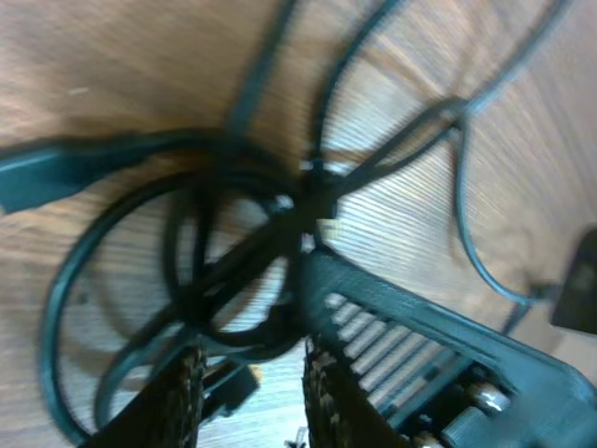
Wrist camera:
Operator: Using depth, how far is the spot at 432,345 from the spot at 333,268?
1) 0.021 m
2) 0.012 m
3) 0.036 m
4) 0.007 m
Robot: 3)
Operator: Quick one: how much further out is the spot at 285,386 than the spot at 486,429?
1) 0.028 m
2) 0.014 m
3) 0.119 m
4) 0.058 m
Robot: 3)
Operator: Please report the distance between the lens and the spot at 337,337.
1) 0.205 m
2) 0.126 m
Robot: 2)
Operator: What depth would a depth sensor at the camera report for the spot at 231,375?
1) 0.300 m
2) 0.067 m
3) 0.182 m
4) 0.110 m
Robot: 3)
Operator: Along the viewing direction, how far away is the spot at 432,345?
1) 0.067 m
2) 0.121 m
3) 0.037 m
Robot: 2)
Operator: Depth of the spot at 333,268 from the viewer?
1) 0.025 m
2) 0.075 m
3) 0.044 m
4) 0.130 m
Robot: 4)
